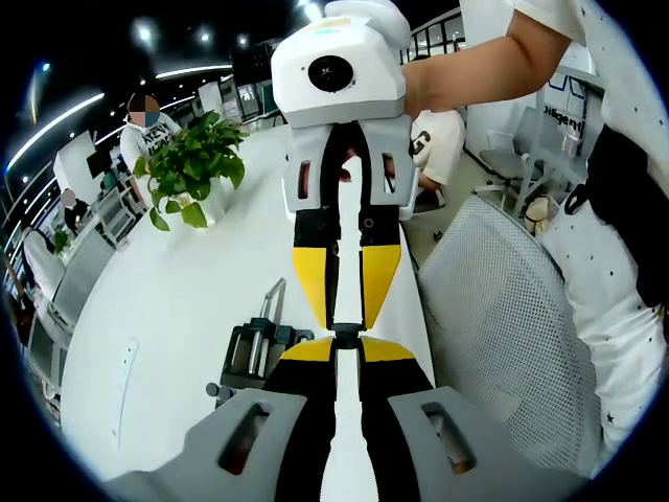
* **point (230, 382) depth estimate:** 20.8 centimeters.
* **estimated depth of point (355, 108):** 11.4 centimeters.
* **range point (230, 382) to point (505, 280):** 34.7 centimeters.
* **depth of point (393, 347):** 9.6 centimeters.
* **greater camera distance (point (267, 359), point (326, 301)):** Point (267, 359).
* **estimated 3D distance, point (393, 347) to point (326, 301):** 4.4 centimeters.
